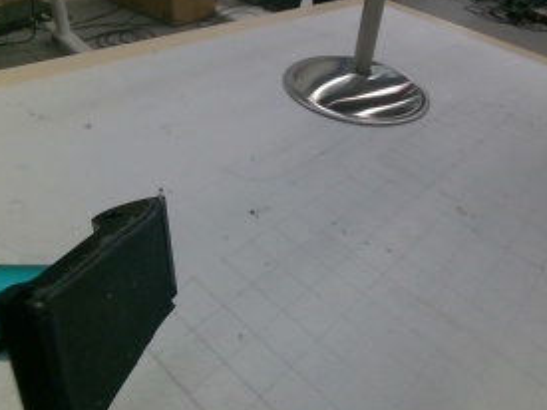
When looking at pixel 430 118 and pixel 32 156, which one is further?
pixel 430 118

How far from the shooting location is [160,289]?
0.277 ft

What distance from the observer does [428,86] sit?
0.46 meters

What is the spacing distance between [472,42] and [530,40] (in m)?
2.60

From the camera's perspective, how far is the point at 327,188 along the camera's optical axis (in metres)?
0.31

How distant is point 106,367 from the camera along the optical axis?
0.231 feet

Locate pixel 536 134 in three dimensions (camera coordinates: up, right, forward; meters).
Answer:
(0.069, 0.258, 0.392)

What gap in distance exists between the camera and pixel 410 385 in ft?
0.65

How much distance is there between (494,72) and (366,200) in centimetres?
33.5

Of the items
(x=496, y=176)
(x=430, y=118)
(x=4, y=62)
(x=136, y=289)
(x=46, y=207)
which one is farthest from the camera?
(x=4, y=62)

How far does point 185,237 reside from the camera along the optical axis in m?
0.27

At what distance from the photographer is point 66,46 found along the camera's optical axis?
185.7 cm

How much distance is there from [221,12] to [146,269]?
2.52 m

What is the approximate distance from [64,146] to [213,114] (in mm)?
113

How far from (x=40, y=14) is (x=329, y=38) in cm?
193.6

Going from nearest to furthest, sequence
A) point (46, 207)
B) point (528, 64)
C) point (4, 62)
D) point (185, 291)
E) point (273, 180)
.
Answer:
point (185, 291)
point (46, 207)
point (273, 180)
point (528, 64)
point (4, 62)

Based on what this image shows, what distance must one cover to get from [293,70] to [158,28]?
1.96m

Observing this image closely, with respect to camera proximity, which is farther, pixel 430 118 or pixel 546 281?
pixel 430 118

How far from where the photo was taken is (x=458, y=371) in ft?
0.67

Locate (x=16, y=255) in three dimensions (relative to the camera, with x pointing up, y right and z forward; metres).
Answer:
(-0.027, -0.135, 0.250)

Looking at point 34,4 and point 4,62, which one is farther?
point 34,4

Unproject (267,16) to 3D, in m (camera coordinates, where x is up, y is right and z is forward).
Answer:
(0.252, -0.007, 0.577)

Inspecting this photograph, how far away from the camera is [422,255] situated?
0.861 ft
